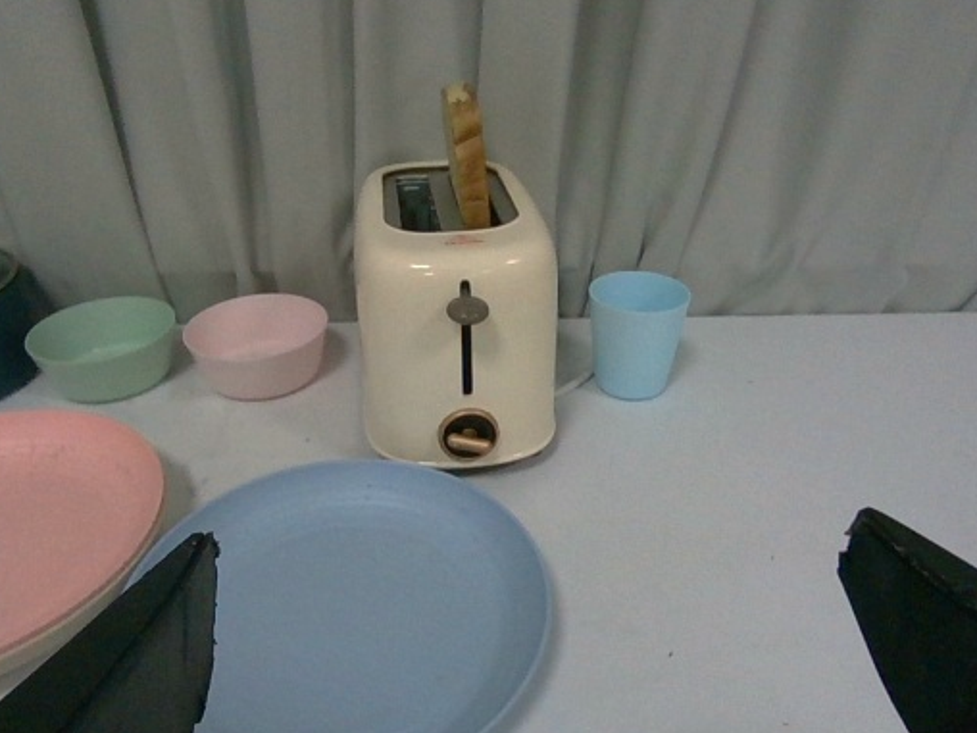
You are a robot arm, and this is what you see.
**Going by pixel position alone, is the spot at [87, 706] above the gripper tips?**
No.

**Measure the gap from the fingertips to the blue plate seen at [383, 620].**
Roughly 33.8 centimeters.

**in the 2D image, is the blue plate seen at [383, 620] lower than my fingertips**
Yes.

